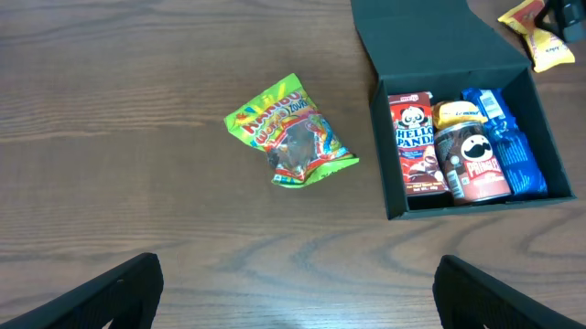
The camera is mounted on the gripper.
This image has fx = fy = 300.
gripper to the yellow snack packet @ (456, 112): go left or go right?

The yellow snack packet @ (456, 112) is positioned to the gripper's right.

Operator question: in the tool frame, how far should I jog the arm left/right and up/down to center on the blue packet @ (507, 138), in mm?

In the tool frame, pointing the fingers straight at the blue packet @ (507, 138) calls for a shift of 282 mm to the right and 69 mm down.

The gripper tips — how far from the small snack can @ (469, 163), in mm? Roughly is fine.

Right now, the small snack can @ (469, 163) is 351 mm from the gripper tips.

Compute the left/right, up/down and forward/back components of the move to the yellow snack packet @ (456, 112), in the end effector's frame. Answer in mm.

In the end effector's own frame, reaching the yellow snack packet @ (456, 112) takes a move of 218 mm to the right, 40 mm down and 318 mm forward.

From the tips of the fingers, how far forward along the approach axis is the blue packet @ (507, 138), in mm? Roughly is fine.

The gripper's remaining advance to be level with the blue packet @ (507, 138) is 296 mm.

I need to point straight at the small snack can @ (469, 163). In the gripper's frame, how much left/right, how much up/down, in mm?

In gripper coordinates, pointing the fingers straight at the small snack can @ (469, 163) calls for a shift of 217 mm to the right and 88 mm down.

